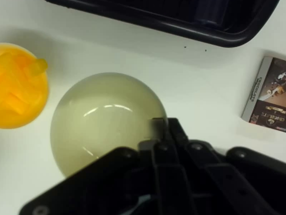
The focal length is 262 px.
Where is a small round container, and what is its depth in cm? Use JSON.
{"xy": [6, 89], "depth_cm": 24.8}
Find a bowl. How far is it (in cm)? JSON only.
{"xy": [107, 123], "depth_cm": 21.2}
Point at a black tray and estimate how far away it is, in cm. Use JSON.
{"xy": [135, 17], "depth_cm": 24.6}
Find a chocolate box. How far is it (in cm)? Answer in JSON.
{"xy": [278, 94], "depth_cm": 29.1}
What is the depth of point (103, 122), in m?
0.21
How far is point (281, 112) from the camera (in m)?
0.30
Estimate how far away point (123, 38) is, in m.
0.28
